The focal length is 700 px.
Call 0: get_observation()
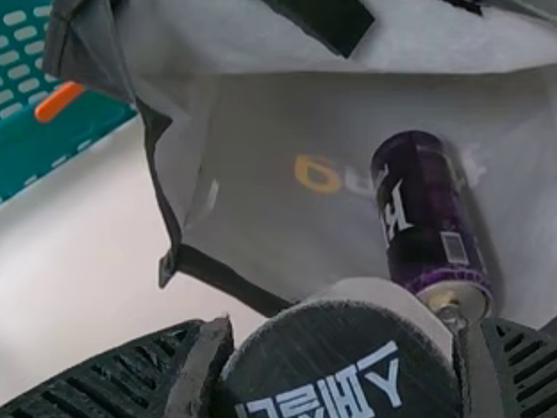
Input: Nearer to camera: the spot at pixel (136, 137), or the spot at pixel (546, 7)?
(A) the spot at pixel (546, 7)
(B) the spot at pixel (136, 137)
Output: A
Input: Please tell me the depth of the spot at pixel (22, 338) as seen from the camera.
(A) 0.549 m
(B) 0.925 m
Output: A
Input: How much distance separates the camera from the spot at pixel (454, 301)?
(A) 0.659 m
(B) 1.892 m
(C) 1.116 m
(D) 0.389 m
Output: D
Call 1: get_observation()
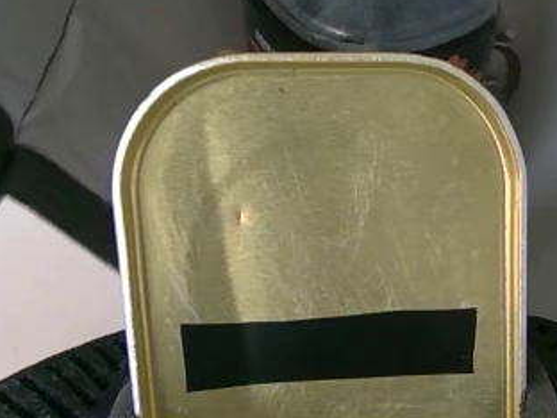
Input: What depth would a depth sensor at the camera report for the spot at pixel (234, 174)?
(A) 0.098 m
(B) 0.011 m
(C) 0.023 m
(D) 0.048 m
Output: A
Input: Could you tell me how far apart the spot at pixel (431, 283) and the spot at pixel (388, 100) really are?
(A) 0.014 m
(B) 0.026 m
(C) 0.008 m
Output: B
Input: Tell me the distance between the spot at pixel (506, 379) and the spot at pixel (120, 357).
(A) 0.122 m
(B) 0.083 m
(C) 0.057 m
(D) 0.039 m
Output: C
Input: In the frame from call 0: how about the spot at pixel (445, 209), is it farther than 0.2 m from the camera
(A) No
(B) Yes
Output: B
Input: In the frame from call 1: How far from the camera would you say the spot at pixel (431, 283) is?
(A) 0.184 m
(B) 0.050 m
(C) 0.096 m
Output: C
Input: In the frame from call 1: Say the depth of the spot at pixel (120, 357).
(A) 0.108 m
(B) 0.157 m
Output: A
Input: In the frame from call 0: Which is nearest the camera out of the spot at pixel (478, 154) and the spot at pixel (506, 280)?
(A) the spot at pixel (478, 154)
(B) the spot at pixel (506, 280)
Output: B
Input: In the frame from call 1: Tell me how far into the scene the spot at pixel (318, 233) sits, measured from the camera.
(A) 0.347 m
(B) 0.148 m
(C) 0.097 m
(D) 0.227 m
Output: C
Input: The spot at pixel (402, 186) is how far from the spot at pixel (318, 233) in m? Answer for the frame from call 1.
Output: 0.013 m
